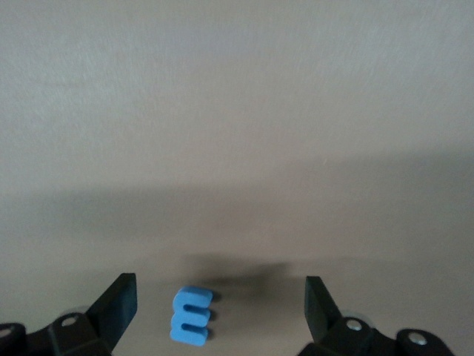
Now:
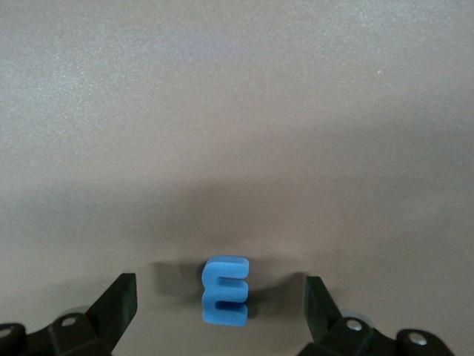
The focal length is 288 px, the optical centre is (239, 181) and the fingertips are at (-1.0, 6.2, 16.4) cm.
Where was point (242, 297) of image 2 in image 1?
[204, 322]
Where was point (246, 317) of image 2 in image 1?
[205, 339]
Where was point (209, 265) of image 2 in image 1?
[180, 293]
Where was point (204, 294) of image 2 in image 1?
[173, 317]
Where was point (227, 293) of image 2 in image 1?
[191, 318]
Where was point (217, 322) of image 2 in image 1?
[181, 340]
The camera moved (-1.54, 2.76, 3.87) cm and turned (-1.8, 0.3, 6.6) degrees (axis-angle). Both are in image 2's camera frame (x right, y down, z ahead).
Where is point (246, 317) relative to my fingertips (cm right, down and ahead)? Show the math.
Same point in image 1: (205, 339)
Lens distortion: small
Corrected for the turn = (205, 339) rotated by (1.8, -0.3, -6.6) degrees = (222, 330)
Parallax in x = 222 − 246 = -24 px
Pixels from centre = 222 − 239 = -17 px
Depth = (focal length × move right − pixels from centre × move ahead) / parallax = (288 × (-1.54) − (-17) × 3.87) / (-24) = (-443.52 − (-65.79)) / (-24) = -377.73 / (-24) = 15.7 cm
Right of the camera = (x − centre x) × depth / focal length = (246 − 239) × 15.7 / 288 = 0.4 cm
Down from the camera = (y − centre y) × depth / focal length = (317 − 181) × 15.7 / 288 = 7.4 cm
Offset = (right, down, depth) − fingertips = (0.4, 7.4, 15.7) − (-1.0, 6.2, 16.4) = (1.4, 1.2, -0.7) cm
Between the fingers? maybe
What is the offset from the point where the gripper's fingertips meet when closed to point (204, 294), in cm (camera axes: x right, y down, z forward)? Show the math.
Same point in image 1: (173, 317)
Lens distortion: small
Corrected for the turn = (173, 317) rotated by (1.8, -0.3, -6.6) degrees = (188, 313)
Parallax in y = 313 − 294 = 19 px
Pixels from centre = 313 − 181 = 132 px
Depth = (focal length × move down − pixels from centre × move ahead) / parallax = (288 × 2.76 − 132 × 3.87) / 19 = (794.88 − 510.84) / 19 = 284.04 / 19 = 14.9 cm
Right of the camera = (x − centre x) × depth / focal length = (204 − 239) × 14.9 / 288 = -1.8 cm
Down from the camera = (y − centre y) × depth / focal length = (294 − 181) × 14.9 / 288 = 5.8 cm
Offset = (right, down, depth) − fingertips = (-1.8, 5.8, 14.9) − (-1.0, 6.2, 16.4) = (-0.8, -0.4, -1.5) cm
Between the fingers? yes
